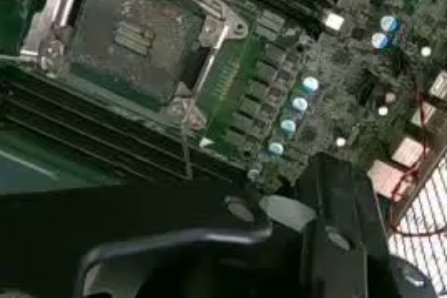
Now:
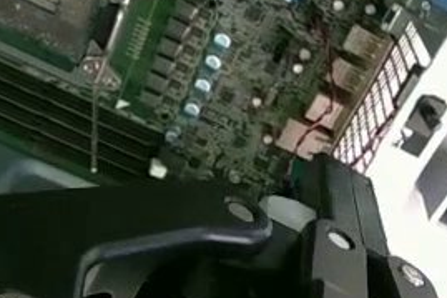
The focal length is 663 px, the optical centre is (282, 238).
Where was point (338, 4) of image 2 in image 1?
[425, 50]
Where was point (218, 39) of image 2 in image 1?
[307, 82]
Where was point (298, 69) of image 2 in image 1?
[383, 111]
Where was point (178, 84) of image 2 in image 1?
[262, 123]
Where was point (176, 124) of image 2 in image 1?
[258, 161]
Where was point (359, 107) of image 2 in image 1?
out of view
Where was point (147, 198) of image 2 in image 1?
on the gripper
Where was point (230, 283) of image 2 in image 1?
on the gripper
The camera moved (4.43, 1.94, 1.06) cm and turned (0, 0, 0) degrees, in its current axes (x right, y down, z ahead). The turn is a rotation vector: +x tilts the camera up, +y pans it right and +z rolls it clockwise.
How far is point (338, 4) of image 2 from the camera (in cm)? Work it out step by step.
In image 1: (425, 50)
Lens distortion: small
Without the rotation = (425, 50) rotated by (0, 0, 0) degrees = (425, 50)
Parallax in x = 425 − 338 = 87 px
Pixels from centre = 425 − 282 = 143 px
Depth = (focal length × move right − pixels from centre × move ahead) / parallax = (663 × 4.43 − 143 × 1.06) / 87 = (2937.09 − 151.58) / 87 = 2785.51 / 87 = 32.0 cm
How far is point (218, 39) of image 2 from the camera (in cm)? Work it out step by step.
In image 1: (307, 82)
Lens distortion: small
Without the rotation = (307, 82) rotated by (0, 0, 0) degrees = (307, 82)
Parallax in x = 307 − 218 = 89 px
Pixels from centre = 307 − 282 = 25 px
Depth = (focal length × move right − pixels from centre × move ahead) / parallax = (663 × 4.43 − 25 × 1.06) / 89 = (2937.09 − 26.5) / 89 = 2910.59 / 89 = 32.7 cm
